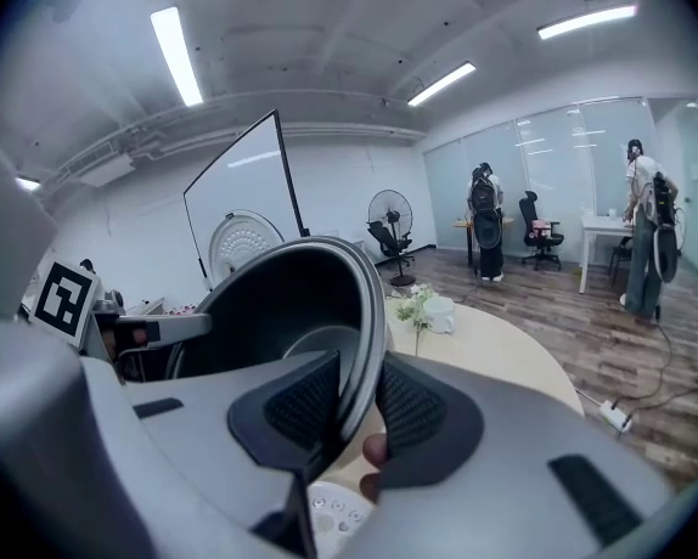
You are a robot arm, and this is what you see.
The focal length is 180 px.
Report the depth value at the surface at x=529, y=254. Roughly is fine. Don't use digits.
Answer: Two hundred thirty-two centimetres.
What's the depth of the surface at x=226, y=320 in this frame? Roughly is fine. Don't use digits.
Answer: Eighteen centimetres.
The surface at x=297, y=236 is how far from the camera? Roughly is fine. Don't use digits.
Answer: Eighty centimetres.
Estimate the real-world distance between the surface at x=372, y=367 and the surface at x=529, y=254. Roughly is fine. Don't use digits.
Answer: Three hundred eighty-three centimetres.
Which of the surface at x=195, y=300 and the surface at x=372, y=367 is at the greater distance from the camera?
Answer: The surface at x=195, y=300.
